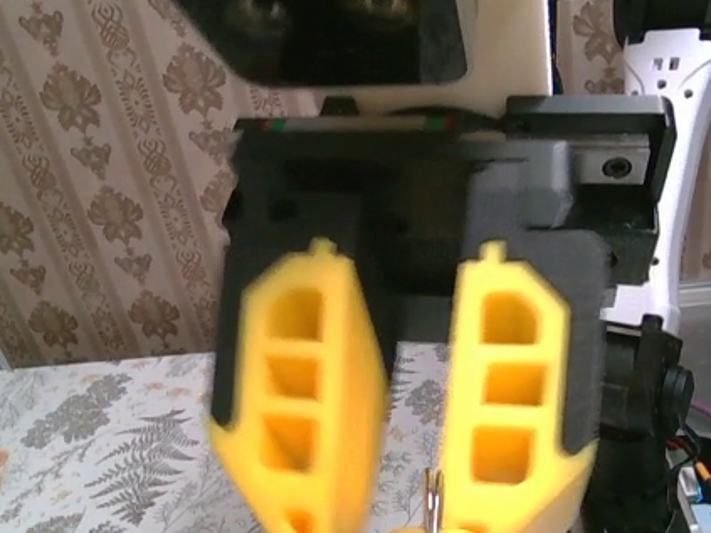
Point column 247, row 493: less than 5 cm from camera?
No.
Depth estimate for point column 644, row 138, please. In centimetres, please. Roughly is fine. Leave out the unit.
13
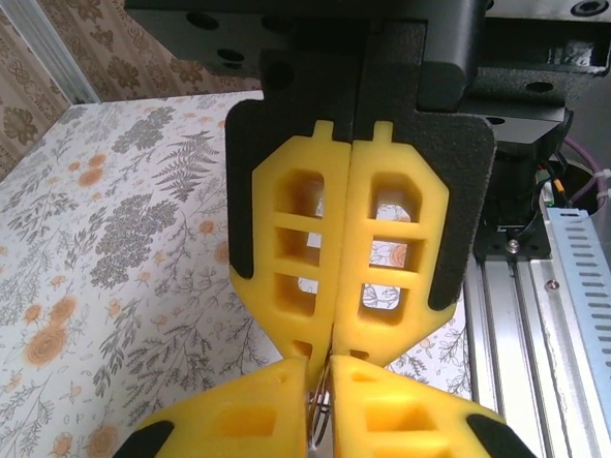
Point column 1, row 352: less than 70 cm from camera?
Yes.
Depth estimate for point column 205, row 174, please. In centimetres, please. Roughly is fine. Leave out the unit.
58
